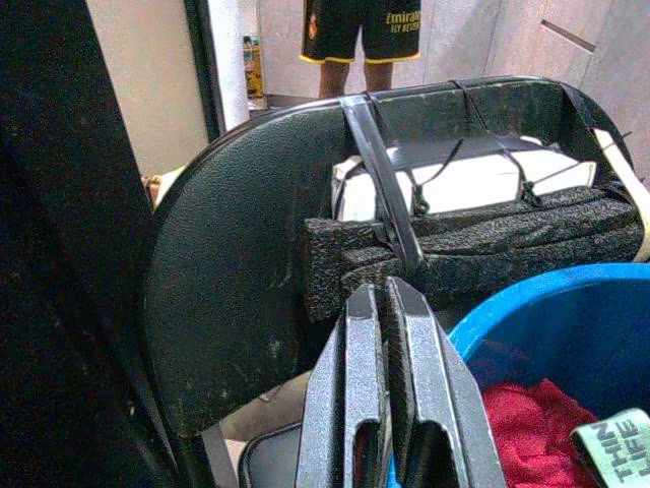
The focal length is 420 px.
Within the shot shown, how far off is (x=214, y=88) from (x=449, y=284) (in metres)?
0.976

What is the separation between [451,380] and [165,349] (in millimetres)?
261

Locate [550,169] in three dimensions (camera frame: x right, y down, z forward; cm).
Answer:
(17.8, -5.8, 33.4)

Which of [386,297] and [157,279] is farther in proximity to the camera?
[157,279]

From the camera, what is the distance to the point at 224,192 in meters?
0.282

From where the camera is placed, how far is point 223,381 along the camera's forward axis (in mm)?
320

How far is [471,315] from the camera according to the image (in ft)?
0.793

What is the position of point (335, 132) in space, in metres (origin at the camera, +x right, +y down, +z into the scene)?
(0.005, -0.079, 0.300)

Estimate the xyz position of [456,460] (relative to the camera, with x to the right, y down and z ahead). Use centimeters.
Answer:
(1.9, 3.3, 6.3)

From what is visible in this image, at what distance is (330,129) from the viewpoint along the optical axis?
0.298 metres

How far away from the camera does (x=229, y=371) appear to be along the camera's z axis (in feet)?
1.045

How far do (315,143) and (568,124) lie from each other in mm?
231

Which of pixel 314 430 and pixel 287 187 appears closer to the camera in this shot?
pixel 314 430

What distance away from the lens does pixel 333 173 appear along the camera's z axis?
0.982 feet

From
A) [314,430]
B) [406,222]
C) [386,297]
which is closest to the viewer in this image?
[314,430]

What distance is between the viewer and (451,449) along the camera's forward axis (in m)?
0.066

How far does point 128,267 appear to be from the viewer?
28.2 cm

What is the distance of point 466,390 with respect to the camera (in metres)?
0.075

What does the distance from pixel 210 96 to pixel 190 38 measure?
13.9 centimetres

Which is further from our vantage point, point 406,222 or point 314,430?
point 406,222

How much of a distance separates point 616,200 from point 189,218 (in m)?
0.321

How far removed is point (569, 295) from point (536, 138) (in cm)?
16.4

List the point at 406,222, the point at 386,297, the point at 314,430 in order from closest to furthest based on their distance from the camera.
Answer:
the point at 314,430, the point at 386,297, the point at 406,222
